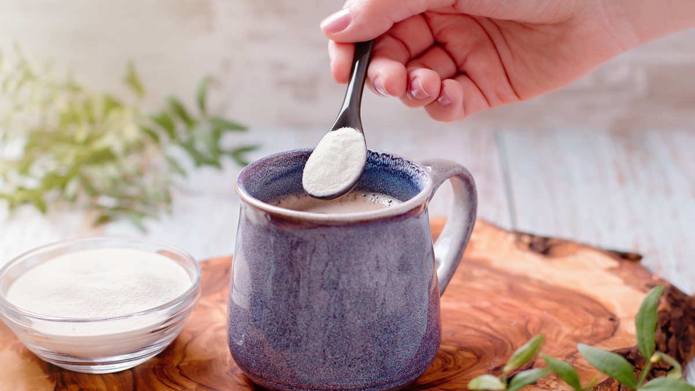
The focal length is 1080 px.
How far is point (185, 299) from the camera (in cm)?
48.4
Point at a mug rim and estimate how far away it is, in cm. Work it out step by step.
Location: (337, 216)
Opposite edges: (237, 194), (428, 196)
Size in the image = √((428 - 237)² + (196 - 194)²) = 191 px
True size ≈ 7.7 cm
Distance from the camera = focal length · true size / size in the image = 1080 · 7.7 / 191 = 43.5 cm
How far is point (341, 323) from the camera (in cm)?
43.9
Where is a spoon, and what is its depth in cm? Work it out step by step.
Location: (341, 139)
Opposite edges: (325, 198), (372, 40)
Size in the image = √((372 - 325)² + (198 - 40)²) = 165 px
True size ≈ 7.4 cm
Distance from the camera = focal length · true size / size in the image = 1080 · 7.4 / 165 = 48.4 cm
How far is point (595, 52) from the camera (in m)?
0.603
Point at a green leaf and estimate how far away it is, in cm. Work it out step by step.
Location: (647, 321)
Opposite edges: (643, 356), (654, 287)
Size in the image = √((654 - 643)² + (356 - 287)²) = 70 px
True size ≈ 2.8 cm
Distance from the camera = focal length · true size / size in the image = 1080 · 2.8 / 70 = 43.2 cm
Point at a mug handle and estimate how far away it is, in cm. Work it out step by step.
Location: (454, 218)
Opposite edges: (442, 294), (453, 162)
Size in the image = √((453 - 442)² + (294 - 162)²) = 132 px
True size ≈ 6.2 cm
Distance from the camera = focal length · true size / size in the image = 1080 · 6.2 / 132 = 50.7 cm
